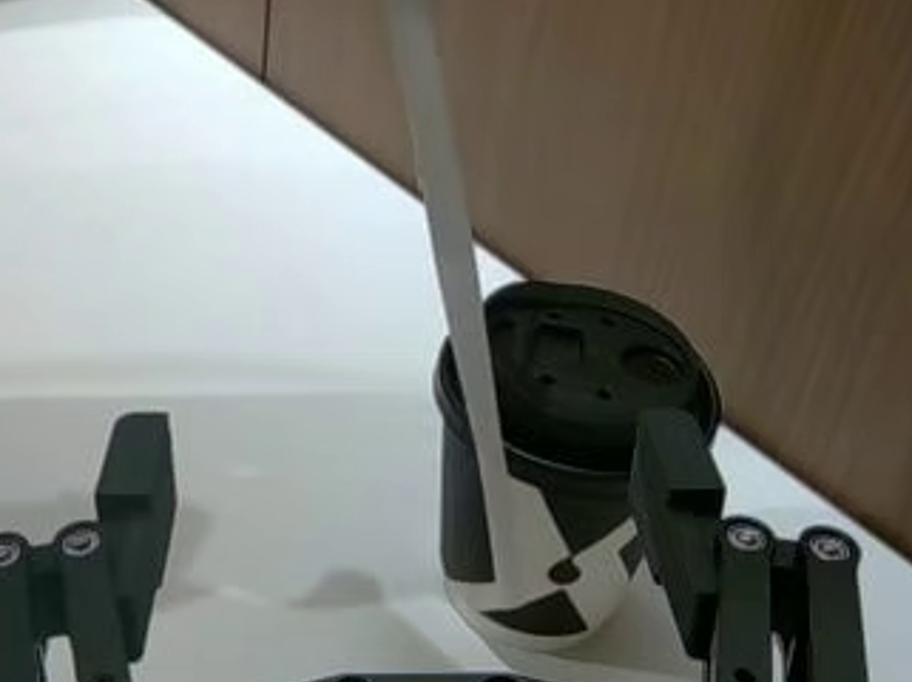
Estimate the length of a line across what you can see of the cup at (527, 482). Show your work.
Real size ≈ 12.1 cm
Endpoints: (460, 609), (626, 298)
Size in the image = √((626 − 460)² + (609 − 298)²) = 353 px
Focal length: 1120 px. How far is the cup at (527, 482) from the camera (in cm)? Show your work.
Distance from the camera = focal length × real size / size in the image = 1120 × 12.1 / 353 = 38.4 cm
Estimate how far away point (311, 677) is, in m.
0.37
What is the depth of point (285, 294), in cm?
55.4
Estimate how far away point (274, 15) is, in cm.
74.0
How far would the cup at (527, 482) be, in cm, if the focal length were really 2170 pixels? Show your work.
Distance from the camera = focal length × real size / size in the image = 2170 × 12.1 / 353 = 74.4 cm
